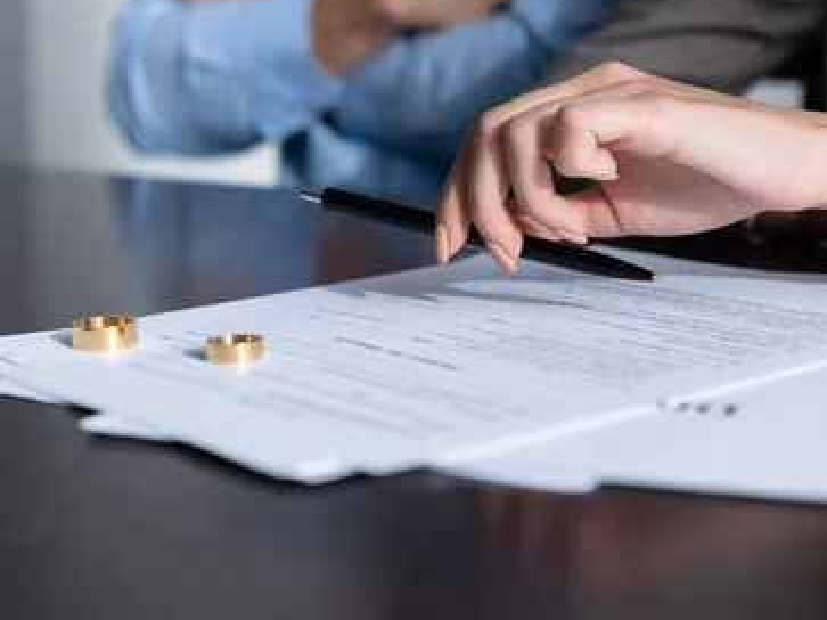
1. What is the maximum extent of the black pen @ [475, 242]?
14.8 cm
